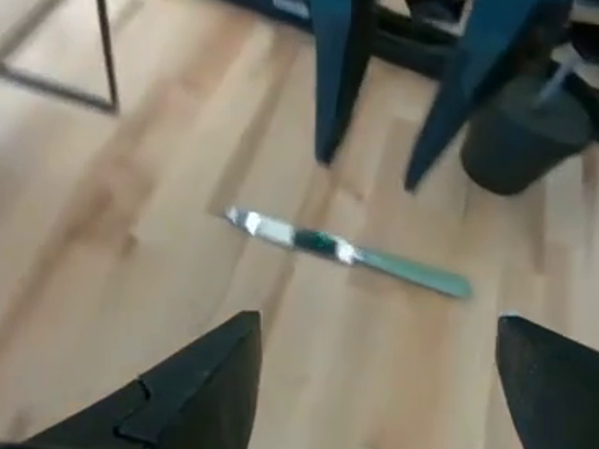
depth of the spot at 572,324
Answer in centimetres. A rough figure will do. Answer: 45 cm, roughly.
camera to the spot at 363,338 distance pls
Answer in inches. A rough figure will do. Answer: The spot at 363,338 sits about 16 in away.
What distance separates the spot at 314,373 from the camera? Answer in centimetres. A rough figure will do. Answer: The spot at 314,373 sits about 39 cm away.
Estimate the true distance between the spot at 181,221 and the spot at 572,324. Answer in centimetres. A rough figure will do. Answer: approx 35 cm
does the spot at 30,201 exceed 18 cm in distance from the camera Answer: Yep.
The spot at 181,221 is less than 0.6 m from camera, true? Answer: Yep.
